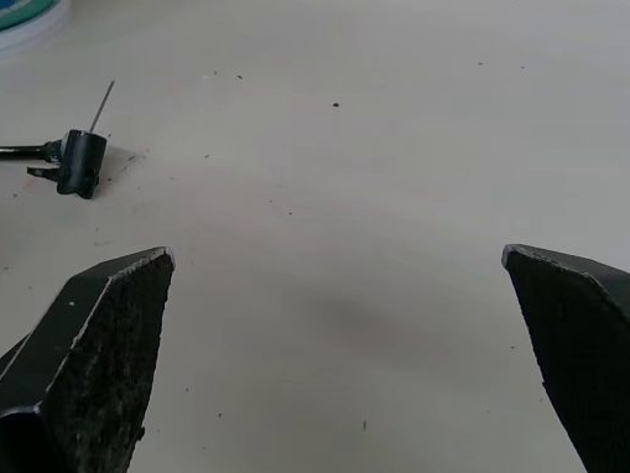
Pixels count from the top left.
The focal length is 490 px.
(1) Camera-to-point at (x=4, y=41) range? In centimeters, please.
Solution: 30.6
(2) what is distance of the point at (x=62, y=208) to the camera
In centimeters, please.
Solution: 22.2
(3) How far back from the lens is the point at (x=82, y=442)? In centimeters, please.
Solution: 6.2
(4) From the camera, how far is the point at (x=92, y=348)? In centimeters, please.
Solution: 6.5
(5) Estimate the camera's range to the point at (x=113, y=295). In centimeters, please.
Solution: 7.3
